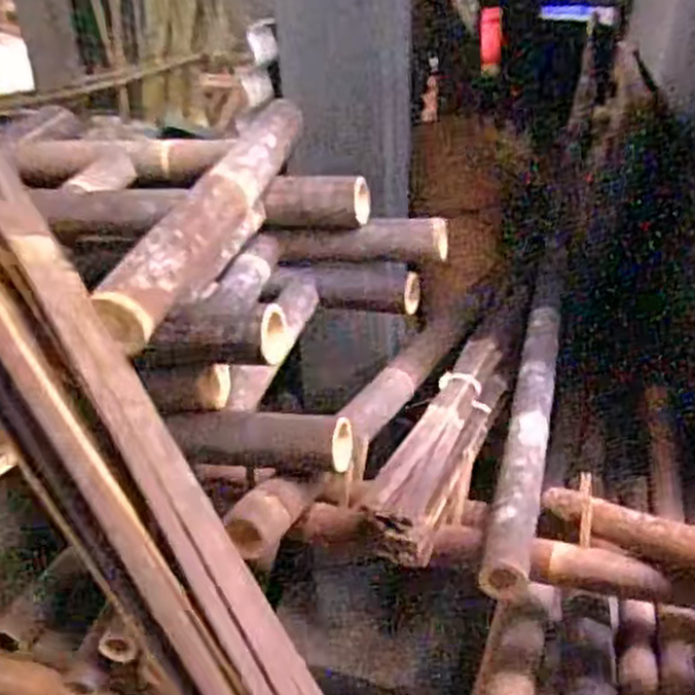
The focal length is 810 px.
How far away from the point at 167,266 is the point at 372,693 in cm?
76.0

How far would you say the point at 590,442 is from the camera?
1591 mm

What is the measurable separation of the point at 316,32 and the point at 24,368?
128.2cm

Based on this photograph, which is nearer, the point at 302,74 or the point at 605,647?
the point at 605,647

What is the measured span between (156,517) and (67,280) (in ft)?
0.481

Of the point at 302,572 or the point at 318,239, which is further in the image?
the point at 318,239

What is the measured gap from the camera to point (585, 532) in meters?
1.090

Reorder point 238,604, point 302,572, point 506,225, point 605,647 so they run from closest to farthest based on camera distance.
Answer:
point 238,604
point 605,647
point 302,572
point 506,225

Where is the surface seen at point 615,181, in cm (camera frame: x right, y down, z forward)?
(54.9, -33.6, 166.6)

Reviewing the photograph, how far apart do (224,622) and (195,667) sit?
0.028 meters

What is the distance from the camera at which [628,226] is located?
1604 mm

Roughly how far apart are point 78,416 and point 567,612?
3.461 ft

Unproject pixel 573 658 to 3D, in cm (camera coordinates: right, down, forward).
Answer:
(35.5, 49.1, 120.2)

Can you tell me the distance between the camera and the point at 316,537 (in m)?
1.291

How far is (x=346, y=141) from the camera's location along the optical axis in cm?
163.4

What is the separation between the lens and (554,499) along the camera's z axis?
1.139m

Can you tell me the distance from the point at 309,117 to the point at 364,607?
919mm

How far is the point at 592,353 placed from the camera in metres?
1.617

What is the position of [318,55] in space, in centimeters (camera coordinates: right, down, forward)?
(-4.7, -52.7, 158.5)

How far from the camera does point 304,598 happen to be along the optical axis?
4.365ft

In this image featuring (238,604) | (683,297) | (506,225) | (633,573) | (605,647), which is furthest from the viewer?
(506,225)

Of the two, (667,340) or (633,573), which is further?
(667,340)

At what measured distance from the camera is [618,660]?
118.9 cm
